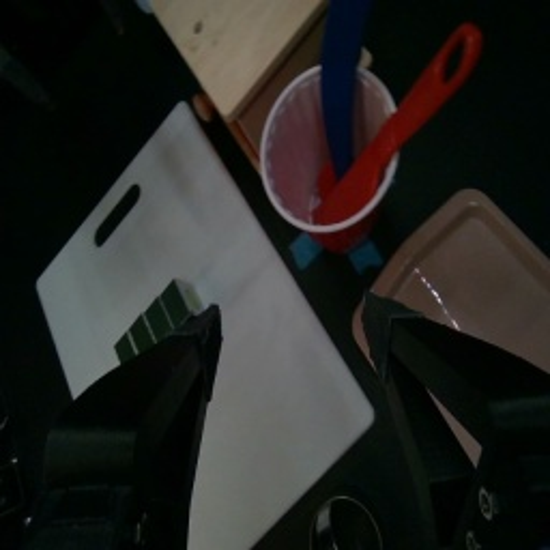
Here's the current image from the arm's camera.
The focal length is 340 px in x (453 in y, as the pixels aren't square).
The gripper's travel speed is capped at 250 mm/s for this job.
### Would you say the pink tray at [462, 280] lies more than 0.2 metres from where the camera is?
yes

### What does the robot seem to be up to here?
It seems to be reaching toward a green and white object on a cutting board, perhaps to pick it up or move it.

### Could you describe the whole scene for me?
Dark gripper fingers reach over a dim, dark work surface with a white board that has a handle slot, and a green piece with pale stripes rests on it. Beside the board is a whitish cup holding a red-handled utensil and a blue one, with a pinkish tray to the right. Part of a light wooden object shows at the top.

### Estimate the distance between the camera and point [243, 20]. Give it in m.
0.285 metres

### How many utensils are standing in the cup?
Two utensils

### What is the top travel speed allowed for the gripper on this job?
The gripper's travel speed is capped at 250 mm/s.

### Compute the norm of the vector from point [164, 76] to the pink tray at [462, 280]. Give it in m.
0.405 metres

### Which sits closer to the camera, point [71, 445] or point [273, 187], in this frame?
point [71, 445]

